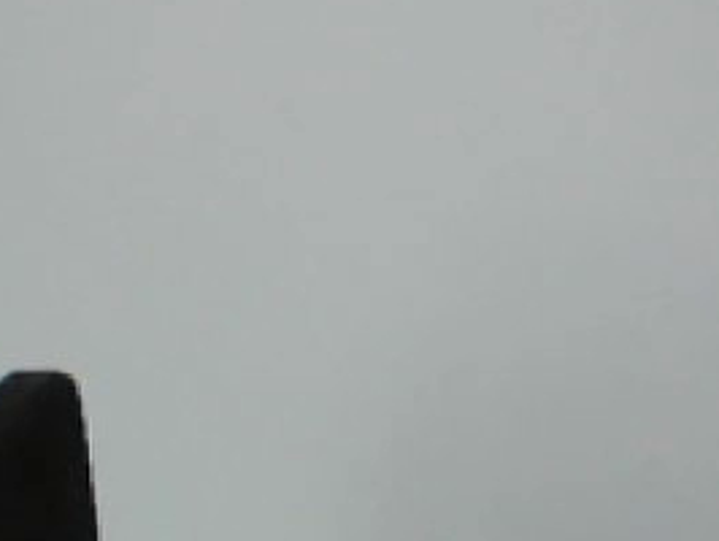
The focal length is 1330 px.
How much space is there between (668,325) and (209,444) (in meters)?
0.154

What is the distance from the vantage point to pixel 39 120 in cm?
51.5

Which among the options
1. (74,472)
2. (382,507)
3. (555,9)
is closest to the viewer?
(74,472)

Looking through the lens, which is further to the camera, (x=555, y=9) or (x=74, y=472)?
(x=555, y=9)

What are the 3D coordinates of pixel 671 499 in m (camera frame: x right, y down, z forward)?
(0.095, 0.069, 0.412)

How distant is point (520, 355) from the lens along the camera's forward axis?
1.461ft

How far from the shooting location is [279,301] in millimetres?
461

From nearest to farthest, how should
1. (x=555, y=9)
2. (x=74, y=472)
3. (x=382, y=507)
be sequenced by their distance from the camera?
(x=74, y=472), (x=382, y=507), (x=555, y=9)

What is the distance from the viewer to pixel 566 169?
1.605 ft

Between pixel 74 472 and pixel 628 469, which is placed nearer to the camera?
pixel 74 472

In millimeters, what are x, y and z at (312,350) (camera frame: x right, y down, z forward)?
(-15, 26, 449)

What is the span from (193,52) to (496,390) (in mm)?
192

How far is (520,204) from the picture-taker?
48.1cm

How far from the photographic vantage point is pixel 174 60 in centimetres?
53.1

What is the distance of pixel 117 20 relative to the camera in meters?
0.546

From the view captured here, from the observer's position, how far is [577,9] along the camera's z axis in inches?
21.16

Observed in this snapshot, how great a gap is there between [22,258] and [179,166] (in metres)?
0.063

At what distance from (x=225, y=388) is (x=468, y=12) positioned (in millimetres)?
192

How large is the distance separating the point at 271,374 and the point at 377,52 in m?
0.149

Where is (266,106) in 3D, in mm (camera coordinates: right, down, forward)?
(-36, -63, 514)

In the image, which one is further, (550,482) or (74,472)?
(550,482)

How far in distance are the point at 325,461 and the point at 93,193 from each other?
13.8cm

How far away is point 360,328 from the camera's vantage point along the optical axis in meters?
0.453
